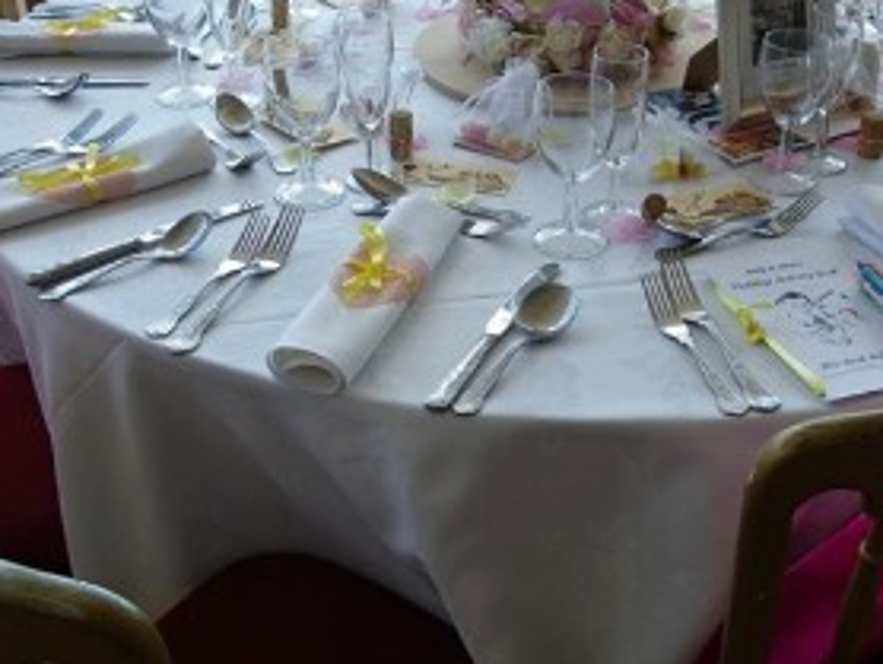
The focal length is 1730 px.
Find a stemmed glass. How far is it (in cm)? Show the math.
Location: (306, 103)
Edge pixels: (306, 20), (306, 208)
Apparent size = 208 - 20 = 188 px
Real size ≈ 15.6 cm
Depth = focal length * real size / apparent size = 1730 * 15.6 / 188 = 143.6 cm
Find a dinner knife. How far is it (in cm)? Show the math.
Location: (125, 249)
Edge pixels: (26, 281), (262, 201)
Apparent size = sqrt((262 - 26)^2 + (281 - 201)^2) = 249 px
Real size ≈ 18.6 cm
Depth = focal length * real size / apparent size = 1730 * 18.6 / 249 = 129.2 cm
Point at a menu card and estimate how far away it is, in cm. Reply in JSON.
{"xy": [833, 319], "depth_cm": 127.8}
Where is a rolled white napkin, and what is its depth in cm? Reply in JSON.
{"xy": [77, 182], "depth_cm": 139.2}
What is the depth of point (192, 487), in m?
1.302
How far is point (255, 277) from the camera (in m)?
1.301
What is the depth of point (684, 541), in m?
1.191
